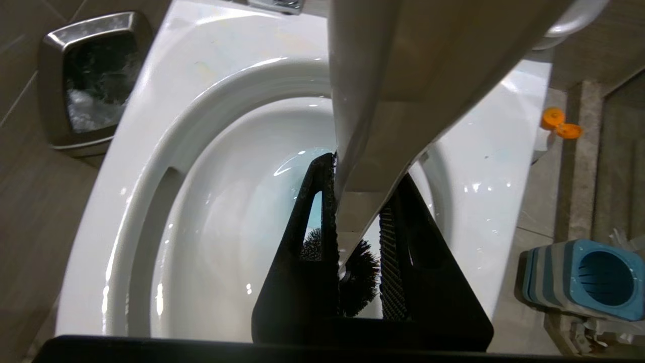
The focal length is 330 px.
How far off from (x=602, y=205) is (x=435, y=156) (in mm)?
548

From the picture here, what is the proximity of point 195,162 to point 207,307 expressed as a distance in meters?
0.163

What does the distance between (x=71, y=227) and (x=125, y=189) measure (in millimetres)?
497

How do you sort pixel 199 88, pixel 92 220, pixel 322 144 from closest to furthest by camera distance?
pixel 92 220 → pixel 199 88 → pixel 322 144

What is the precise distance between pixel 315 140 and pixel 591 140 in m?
0.622

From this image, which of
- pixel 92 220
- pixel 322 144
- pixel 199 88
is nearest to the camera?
pixel 92 220

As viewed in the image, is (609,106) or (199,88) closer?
(199,88)

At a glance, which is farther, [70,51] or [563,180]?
[563,180]

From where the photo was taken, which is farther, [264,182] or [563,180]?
[563,180]

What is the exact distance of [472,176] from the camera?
287mm

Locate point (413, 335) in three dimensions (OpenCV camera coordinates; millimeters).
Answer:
(19, 32, 66)

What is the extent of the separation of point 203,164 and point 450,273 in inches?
13.54

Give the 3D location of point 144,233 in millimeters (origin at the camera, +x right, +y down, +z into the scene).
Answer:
(-170, 51, 308)

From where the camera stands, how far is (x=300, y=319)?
2.67 inches

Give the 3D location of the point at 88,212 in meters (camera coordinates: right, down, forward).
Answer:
(-0.212, 0.029, 0.290)

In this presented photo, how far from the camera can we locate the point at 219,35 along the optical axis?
0.338 metres

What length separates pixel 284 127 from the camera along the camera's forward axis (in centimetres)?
40.6

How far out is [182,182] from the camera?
1.174 feet

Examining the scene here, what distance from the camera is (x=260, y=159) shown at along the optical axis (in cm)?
42.0

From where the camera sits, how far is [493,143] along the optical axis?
294 millimetres

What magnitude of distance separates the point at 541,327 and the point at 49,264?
970mm

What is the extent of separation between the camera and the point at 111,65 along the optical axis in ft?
1.842

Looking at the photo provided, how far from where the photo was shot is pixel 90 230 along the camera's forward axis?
0.284 metres
